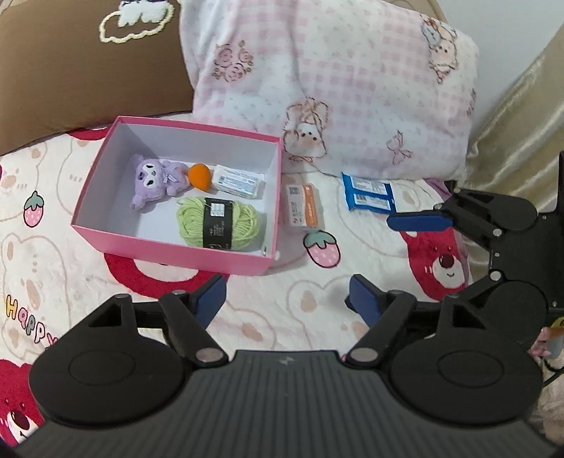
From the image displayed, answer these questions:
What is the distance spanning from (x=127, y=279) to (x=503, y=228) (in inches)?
18.16

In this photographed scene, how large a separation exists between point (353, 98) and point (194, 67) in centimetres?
29.4

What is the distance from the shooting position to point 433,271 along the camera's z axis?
48.6 centimetres

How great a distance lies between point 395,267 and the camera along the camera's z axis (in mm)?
475

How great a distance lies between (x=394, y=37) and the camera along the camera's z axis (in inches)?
14.68

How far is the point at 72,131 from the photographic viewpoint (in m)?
0.422

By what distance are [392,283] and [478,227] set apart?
336 mm

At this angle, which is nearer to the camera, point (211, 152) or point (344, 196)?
point (211, 152)

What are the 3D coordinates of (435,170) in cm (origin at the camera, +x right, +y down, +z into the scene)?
(36.2, -11.1, 54.8)

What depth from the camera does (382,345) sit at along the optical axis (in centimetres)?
6.3

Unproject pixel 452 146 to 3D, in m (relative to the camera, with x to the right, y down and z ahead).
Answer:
(0.398, -0.165, 0.514)

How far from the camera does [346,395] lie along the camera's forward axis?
45 mm

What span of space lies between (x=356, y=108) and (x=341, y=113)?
3.3cm

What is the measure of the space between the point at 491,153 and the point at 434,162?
43.4cm

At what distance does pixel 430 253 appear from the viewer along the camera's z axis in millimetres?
504

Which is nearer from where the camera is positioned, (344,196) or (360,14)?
(360,14)

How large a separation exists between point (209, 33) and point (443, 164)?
56.5cm

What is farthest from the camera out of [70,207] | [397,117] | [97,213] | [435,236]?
[435,236]

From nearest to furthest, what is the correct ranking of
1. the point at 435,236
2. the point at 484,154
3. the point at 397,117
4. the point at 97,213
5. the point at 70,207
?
the point at 97,213, the point at 70,207, the point at 397,117, the point at 435,236, the point at 484,154

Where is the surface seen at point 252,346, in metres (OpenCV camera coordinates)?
(-0.046, 0.189, 0.347)

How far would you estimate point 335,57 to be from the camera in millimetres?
394

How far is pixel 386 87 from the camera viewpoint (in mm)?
431
